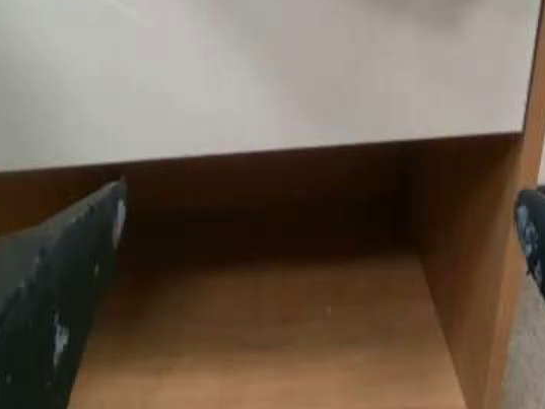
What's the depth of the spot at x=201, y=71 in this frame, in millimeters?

Around 268mm

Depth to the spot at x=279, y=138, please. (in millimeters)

Around 284mm

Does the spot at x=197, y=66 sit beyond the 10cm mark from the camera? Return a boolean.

True

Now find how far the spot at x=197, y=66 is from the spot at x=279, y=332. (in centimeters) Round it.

Around 27cm

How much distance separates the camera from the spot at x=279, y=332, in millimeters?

Around 491mm

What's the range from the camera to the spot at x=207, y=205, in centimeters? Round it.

Around 64cm

